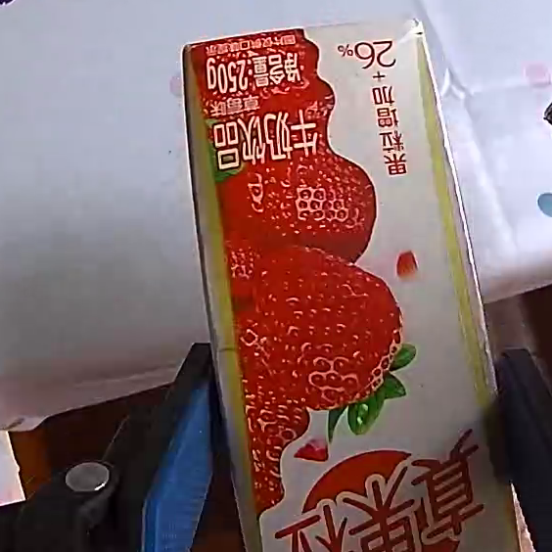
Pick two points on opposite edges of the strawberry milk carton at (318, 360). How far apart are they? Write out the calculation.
Real span ≈ 4.3 cm
Endpoints: (219, 376), (483, 334)
Span in pixels = √((483 − 219)² + (376 − 334)²) = 267 px
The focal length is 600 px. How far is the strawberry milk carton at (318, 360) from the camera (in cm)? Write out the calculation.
Distance = focal length × real span ÷ span in pixels = 600 × 4.3 ÷ 267 = 9.7 cm
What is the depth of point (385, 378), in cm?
9.1
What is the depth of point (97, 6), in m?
0.256
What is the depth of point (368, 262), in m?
0.095
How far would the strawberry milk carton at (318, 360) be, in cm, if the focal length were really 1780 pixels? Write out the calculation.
Distance = focal length × real span ÷ span in pixels = 1780 × 4.3 ÷ 267 = 28.7 cm
